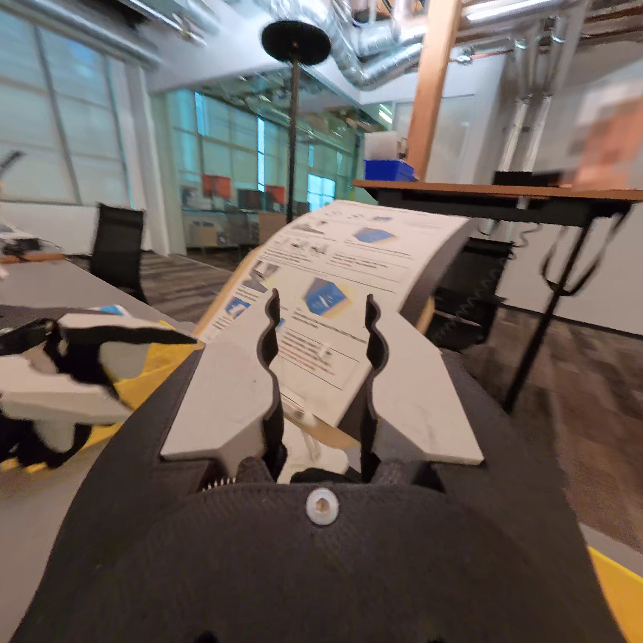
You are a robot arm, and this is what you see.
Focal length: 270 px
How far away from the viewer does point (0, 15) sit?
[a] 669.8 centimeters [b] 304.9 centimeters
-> [b]
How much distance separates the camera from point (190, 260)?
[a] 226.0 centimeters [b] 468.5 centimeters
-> [b]
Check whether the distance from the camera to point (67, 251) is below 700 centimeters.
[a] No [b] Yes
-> [b]
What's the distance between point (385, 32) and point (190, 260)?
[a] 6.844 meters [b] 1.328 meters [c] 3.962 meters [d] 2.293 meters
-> [c]
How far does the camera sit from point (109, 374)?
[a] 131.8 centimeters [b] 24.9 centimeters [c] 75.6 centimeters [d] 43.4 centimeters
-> [b]
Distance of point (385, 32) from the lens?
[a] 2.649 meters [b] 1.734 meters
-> [a]
